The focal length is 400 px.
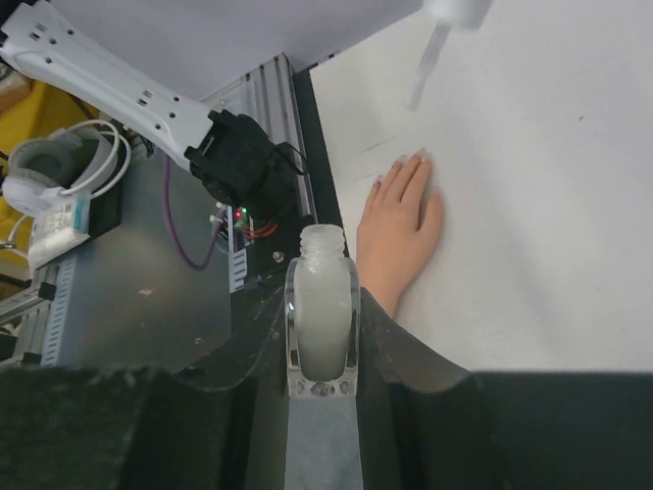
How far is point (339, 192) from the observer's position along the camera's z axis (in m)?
0.502

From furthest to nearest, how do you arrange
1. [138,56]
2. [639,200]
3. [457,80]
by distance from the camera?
[138,56] → [457,80] → [639,200]

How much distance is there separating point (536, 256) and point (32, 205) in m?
0.780

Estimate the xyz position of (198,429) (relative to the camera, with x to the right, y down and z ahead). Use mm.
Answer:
(-16, 22, 49)

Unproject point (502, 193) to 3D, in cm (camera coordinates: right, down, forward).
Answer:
(17.9, -5.8, 40.5)

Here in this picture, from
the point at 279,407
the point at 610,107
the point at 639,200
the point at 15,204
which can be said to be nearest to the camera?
the point at 279,407

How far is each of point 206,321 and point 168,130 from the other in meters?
0.237

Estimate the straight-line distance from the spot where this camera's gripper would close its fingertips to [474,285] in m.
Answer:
0.270

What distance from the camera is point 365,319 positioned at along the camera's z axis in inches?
4.35

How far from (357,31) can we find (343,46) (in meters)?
0.035

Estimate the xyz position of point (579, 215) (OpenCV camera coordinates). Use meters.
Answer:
(0.232, -0.031, 0.364)

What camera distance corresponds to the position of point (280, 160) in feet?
1.692

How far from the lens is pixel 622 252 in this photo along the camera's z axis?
0.336 meters

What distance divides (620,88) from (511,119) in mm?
102

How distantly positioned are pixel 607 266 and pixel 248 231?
397 millimetres

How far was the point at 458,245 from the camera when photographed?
40.2 centimetres

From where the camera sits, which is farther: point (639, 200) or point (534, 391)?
point (639, 200)

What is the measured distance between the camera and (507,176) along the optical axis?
410 mm

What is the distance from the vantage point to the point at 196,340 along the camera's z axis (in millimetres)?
497

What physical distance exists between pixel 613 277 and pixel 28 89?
10.829 ft

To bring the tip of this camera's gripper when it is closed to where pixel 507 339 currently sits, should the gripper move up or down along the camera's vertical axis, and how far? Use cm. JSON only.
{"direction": "down", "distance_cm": 6.1}

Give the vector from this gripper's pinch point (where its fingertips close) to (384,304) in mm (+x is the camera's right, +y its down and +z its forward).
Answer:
(54, 33, 222)

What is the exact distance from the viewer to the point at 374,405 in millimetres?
74

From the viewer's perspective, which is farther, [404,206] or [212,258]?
[212,258]

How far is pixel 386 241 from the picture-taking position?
1.303 feet

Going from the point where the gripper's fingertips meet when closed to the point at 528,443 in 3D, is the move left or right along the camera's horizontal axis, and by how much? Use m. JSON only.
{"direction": "right", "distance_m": 0.017}
